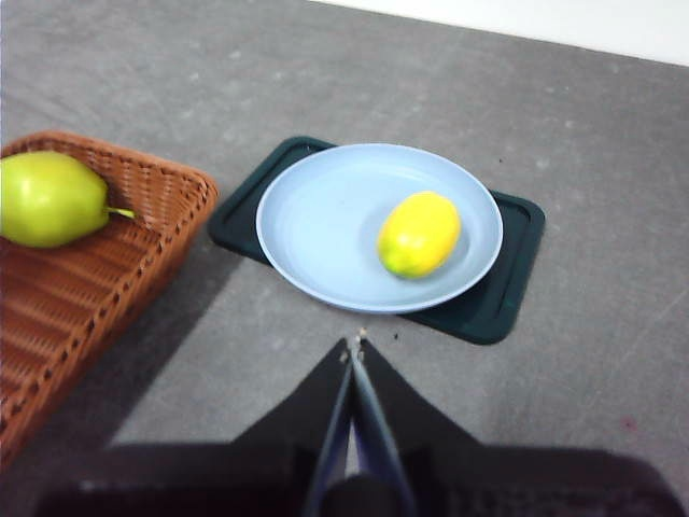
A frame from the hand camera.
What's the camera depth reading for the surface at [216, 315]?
approx. 36.9 centimeters
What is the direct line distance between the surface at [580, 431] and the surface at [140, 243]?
approx. 35.9 centimeters
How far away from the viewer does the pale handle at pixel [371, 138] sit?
The camera can't see the pale handle from here.
